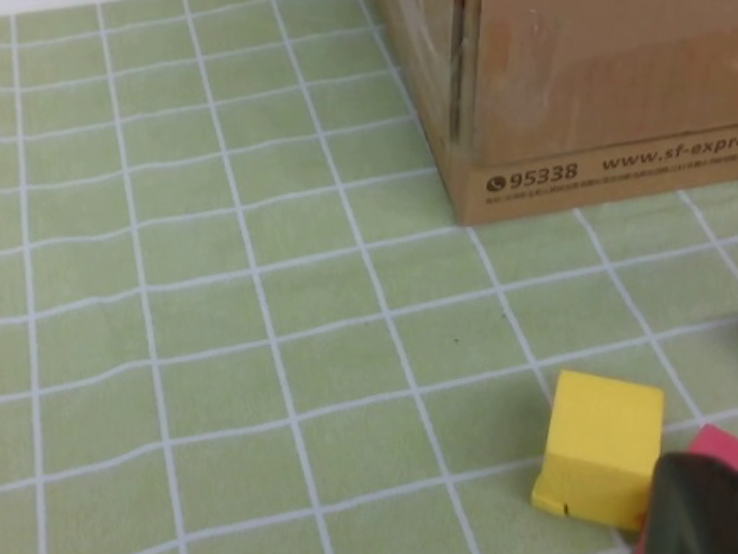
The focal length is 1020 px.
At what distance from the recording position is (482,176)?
1.482 feet

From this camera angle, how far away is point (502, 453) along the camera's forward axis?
396 mm

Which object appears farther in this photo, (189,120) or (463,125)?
(189,120)

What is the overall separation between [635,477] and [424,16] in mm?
211

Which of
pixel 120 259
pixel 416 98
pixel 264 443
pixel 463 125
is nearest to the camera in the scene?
pixel 264 443

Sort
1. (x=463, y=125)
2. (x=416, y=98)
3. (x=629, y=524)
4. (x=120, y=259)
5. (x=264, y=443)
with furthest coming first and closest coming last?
(x=416, y=98) > (x=120, y=259) > (x=463, y=125) > (x=264, y=443) > (x=629, y=524)

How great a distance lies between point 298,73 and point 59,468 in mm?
268

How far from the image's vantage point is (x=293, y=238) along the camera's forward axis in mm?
478

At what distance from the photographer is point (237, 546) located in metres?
0.370

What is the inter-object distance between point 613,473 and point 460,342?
101 mm

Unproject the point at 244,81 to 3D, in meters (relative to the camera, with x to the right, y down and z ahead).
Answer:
(-0.069, -0.109, 0.564)

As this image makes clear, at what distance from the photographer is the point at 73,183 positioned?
508 mm

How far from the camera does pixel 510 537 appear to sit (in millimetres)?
372

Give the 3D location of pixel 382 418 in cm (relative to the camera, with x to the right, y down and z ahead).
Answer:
(0.5, 5.6, 40.8)

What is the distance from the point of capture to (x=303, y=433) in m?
0.403

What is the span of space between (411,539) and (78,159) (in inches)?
10.68

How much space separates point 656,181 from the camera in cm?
48.1

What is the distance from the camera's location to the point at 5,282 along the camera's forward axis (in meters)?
0.462

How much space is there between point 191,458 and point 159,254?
0.379 ft

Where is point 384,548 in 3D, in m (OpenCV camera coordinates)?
(0.005, 0.098, 0.370)

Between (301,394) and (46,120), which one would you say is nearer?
(301,394)

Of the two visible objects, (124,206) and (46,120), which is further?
(46,120)

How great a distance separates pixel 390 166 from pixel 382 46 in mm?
104
